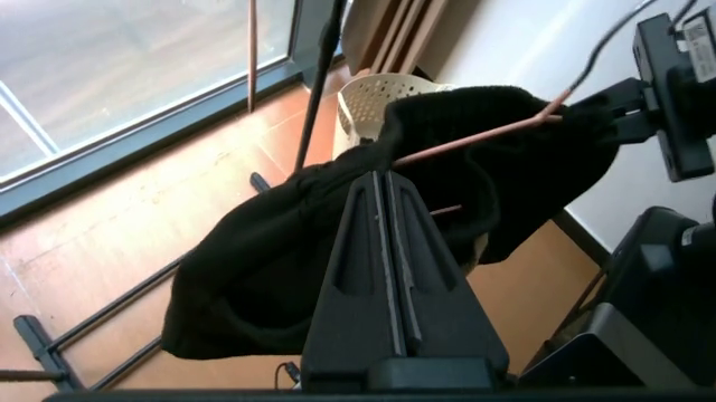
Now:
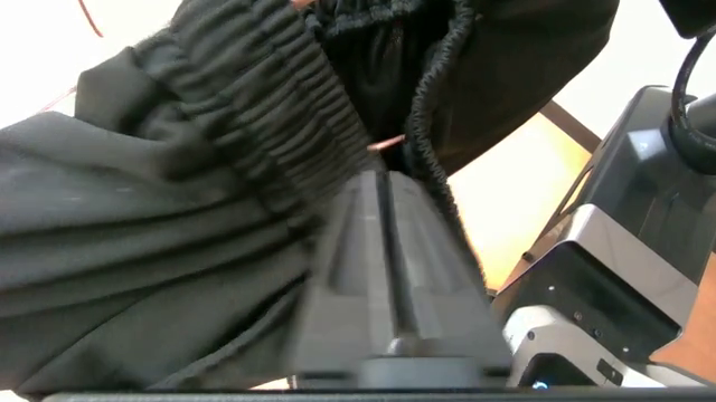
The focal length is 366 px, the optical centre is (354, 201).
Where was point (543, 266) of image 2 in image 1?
[563, 355]
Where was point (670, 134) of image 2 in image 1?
[677, 251]
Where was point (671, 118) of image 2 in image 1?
[677, 238]
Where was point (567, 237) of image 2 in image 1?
[587, 330]
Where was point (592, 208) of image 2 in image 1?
[609, 306]
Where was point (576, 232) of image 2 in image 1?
[595, 327]
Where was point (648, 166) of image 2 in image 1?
[658, 275]
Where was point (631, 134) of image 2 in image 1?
[643, 246]
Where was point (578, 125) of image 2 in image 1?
[582, 233]
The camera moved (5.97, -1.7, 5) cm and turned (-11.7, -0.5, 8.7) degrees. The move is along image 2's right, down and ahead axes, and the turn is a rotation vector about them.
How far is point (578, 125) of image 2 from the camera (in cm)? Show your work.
In image 1: (582, 233)
Lens distortion: small
With the camera's turn undone = (582, 233) rotated by (11.7, 0.5, -8.7) degrees = (586, 122)
Shift in x = 586 − 578 = 8 px, too small to triangulate
Depth ≈ 135.3 cm
